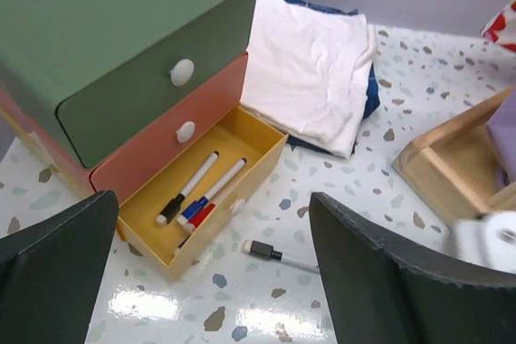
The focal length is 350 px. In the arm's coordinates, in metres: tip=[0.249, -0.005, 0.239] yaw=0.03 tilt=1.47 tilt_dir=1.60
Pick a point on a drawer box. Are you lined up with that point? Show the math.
Drawer box: pixel (100, 31)
Going straight down, the gripper lands at: (210, 310)
Gap right in the picture ≈ -0.076 m
Gap up in the picture ≈ 0.127 m
Picture right, in the arm's axes = (cos(yaw), sin(yaw)) = (cos(0.03), sin(0.03)) = (1.000, 0.030)
Picture up, in the arm's axes = (-sin(yaw), cos(yaw)) = (-0.030, 1.000)
Move = gap right × picture right + gap up × picture up = -0.076 × (1.000, 0.030) + 0.127 × (-0.030, 1.000) = (-0.080, 0.125) m
Target = tip + move = (0.249, -0.005) + (-0.080, 0.125) = (0.169, 0.120) m
Length of the move = √((-0.080)² + 0.125²) = 0.148 m
Lined up (within 0.02 m)? 0.148 ≥ 0.02, so no
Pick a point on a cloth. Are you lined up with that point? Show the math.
Cloth: pixel (310, 57)
Going straight down, the gripper lands at: (210, 310)
Gap right in the picture ≈ 0.132 m
Gap up in the picture ≈ 0.322 m
Picture right, in the arm's axes = (cos(yaw), sin(yaw)) = (cos(0.03), sin(0.03)) = (1.000, 0.030)
Picture up, in the arm's axes = (-sin(yaw), cos(yaw)) = (-0.030, 1.000)
Move = gap right × picture right + gap up × picture up = 0.132 × (1.000, 0.030) + 0.322 × (-0.030, 1.000) = (0.122, 0.326) m
Target = tip + move = (0.249, -0.005) + (0.122, 0.326) = (0.371, 0.321) m
Length of the move = √(0.122² + 0.326²) = 0.348 m
Lined up (within 0.02 m)? 0.348 ≥ 0.02, so no
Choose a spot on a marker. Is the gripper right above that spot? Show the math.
Marker: pixel (170, 211)
Going straight down, the gripper lands at: (210, 310)
Gap right in the picture ≈ -0.045 m
Gap up in the picture ≈ 0.092 m
Picture right, in the arm's axes = (cos(yaw), sin(yaw)) = (cos(0.03), sin(0.03)) = (1.000, 0.030)
Picture up, in the arm's axes = (-sin(yaw), cos(yaw)) = (-0.030, 1.000)
Move = gap right × picture right + gap up × picture up = -0.045 × (1.000, 0.030) + 0.092 × (-0.030, 1.000) = (-0.048, 0.091) m
Target = tip + move = (0.249, -0.005) + (-0.048, 0.091) = (0.201, 0.086) m
Length of the move = √((-0.048)² + 0.091²) = 0.103 m
Lined up (within 0.02 m)? 0.103 ≥ 0.02, so no
